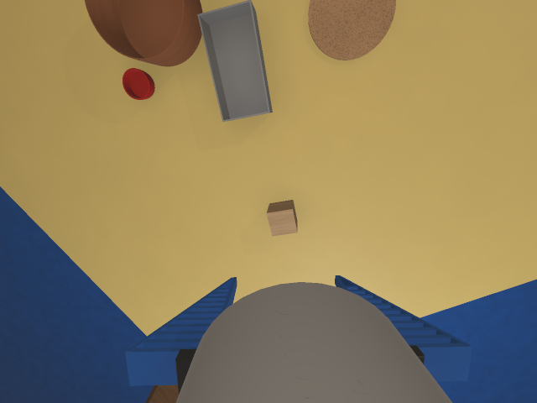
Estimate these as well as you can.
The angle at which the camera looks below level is 68 degrees.
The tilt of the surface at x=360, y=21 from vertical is 90 degrees.
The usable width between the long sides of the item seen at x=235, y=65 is 2.2 inches.
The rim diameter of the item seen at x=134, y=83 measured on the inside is 1.3 inches.
